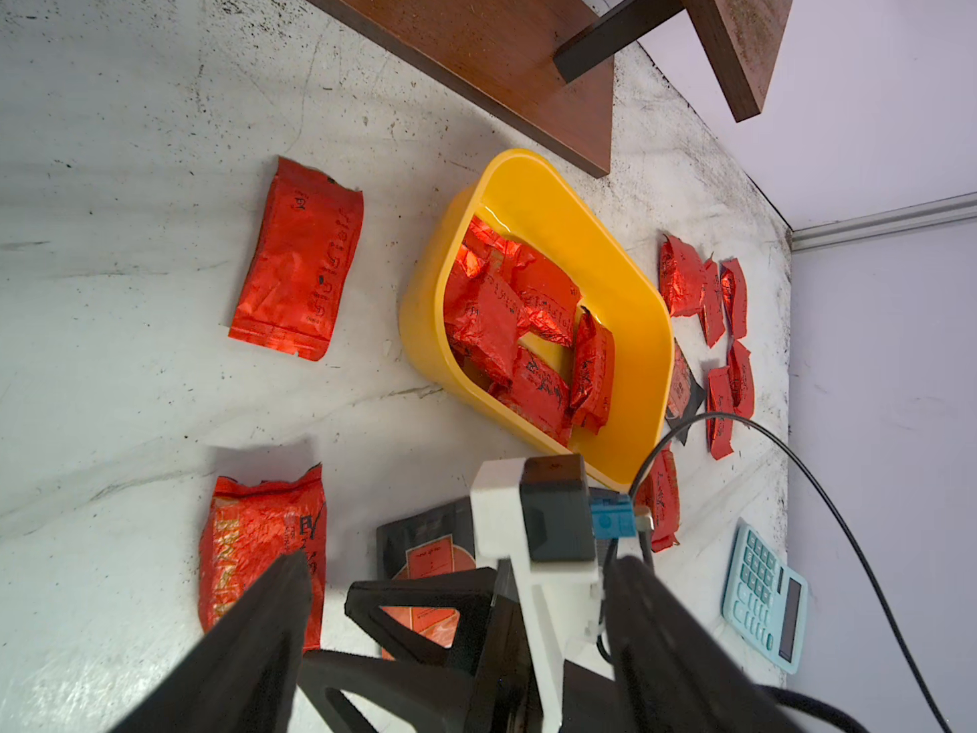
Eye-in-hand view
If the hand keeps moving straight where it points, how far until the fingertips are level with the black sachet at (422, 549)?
0.142 m
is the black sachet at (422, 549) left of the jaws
yes
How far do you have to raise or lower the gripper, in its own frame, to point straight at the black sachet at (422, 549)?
0.171 m down
